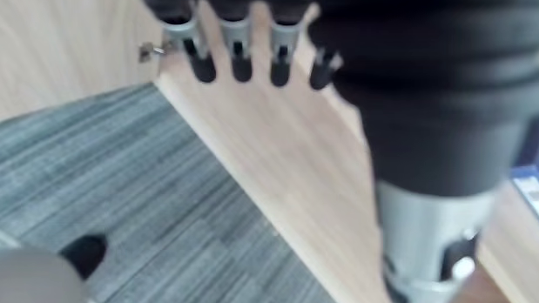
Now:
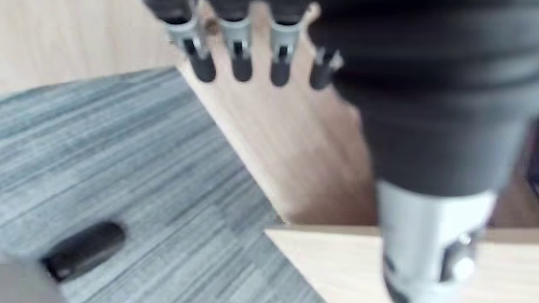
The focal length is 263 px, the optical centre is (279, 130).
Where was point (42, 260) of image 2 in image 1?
hidden
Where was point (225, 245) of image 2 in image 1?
[215, 257]
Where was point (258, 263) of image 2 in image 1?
[251, 272]
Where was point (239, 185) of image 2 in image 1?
[226, 195]
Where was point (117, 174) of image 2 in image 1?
[100, 197]
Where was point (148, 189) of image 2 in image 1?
[132, 208]
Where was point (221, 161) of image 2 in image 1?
[206, 173]
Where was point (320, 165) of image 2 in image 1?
[308, 168]
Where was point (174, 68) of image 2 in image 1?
[151, 83]
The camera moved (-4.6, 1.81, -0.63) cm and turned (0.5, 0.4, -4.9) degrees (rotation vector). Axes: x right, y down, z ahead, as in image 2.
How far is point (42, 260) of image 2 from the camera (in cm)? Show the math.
Match in image 1: hidden, so can't triangulate
Depth by eye ≈ 42.5 cm
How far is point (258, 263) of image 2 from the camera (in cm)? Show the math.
Match in image 1: (251, 272)
Lens distortion: small
Without the rotation = (251, 272) rotated by (-0.5, -0.4, 4.9) degrees = (237, 272)
Parallax in x = 237 - 258 = -21 px
Pixels from centre = 237 - 279 = -42 px
Depth = (focal length · move right - pixels from centre · move ahead) / parallax = (263 · (-4.6) - (-42) · (-0.63)) / (-21) = (-1209.8 - 26.46) / (-21) = -1236.26 / (-21) = 58.9 cm
